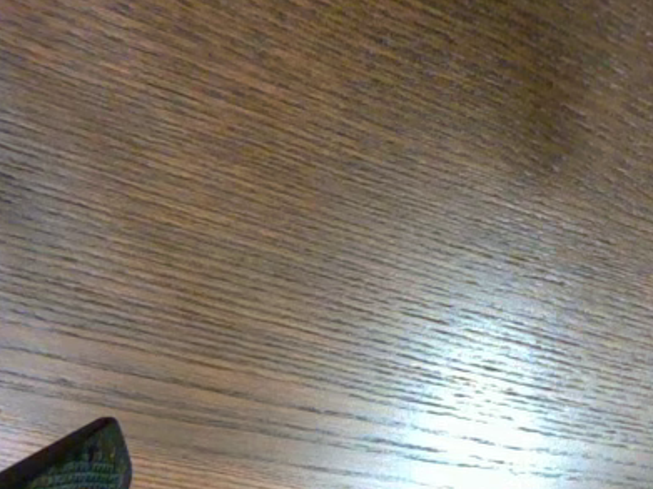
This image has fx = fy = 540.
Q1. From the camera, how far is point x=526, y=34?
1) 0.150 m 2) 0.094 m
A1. 2

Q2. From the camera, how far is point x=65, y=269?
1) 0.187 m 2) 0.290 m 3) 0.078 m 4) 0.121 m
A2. 4

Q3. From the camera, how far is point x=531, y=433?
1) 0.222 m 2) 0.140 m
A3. 2

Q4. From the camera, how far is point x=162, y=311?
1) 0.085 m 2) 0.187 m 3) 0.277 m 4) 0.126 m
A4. 4

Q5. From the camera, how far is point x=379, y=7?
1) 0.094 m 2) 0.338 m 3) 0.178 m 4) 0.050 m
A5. 1

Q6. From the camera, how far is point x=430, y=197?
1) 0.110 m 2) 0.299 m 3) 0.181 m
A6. 1

